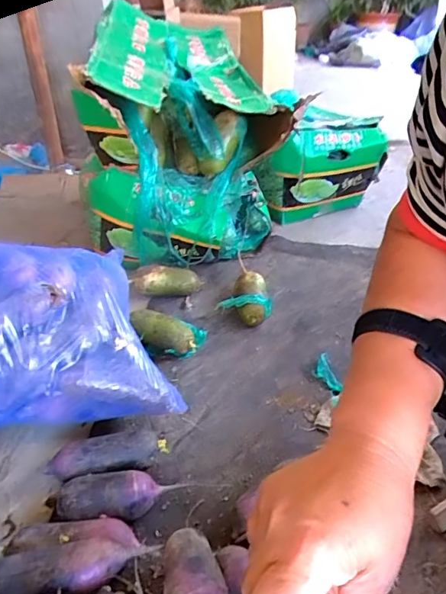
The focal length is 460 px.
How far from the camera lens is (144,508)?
592mm

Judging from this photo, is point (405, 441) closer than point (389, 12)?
Yes

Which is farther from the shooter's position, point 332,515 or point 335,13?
point 335,13

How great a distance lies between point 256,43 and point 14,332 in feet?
4.861

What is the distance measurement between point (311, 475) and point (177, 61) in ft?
2.732

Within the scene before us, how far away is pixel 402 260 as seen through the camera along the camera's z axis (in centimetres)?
34.6

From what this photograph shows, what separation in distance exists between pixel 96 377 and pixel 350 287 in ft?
1.966

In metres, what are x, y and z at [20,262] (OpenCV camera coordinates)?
(-0.281, -0.048, 0.633)

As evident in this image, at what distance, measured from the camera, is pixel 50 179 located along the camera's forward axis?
3.998 ft

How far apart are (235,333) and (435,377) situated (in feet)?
1.949

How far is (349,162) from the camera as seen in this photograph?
1.108 metres

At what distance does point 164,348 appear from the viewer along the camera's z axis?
2.676ft

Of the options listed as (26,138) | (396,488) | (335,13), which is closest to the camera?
(396,488)

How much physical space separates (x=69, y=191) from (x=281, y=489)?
103.1cm

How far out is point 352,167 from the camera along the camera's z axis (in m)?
1.126

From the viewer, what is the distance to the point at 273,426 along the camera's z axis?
726 mm

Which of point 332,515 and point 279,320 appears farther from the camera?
point 279,320

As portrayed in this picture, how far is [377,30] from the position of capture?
2372 mm

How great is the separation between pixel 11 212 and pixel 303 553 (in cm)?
112.7

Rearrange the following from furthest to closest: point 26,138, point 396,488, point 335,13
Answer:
point 335,13
point 26,138
point 396,488

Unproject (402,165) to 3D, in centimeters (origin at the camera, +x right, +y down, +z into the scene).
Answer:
(62.0, -45.3, 156.4)

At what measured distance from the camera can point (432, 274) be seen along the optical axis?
1.099ft

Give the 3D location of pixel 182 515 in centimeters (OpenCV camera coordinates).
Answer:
(-5.4, 29.6, 62.0)
